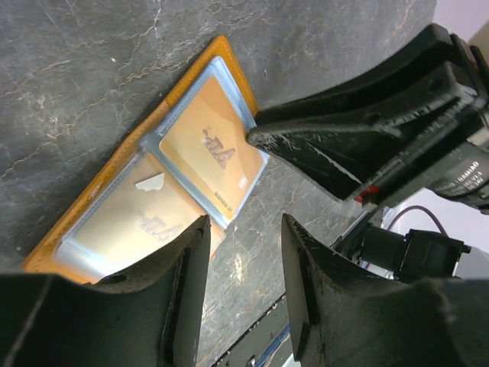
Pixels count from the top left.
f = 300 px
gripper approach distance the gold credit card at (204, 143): 5.4 centimeters
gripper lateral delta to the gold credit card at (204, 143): Left: 2.5 centimeters
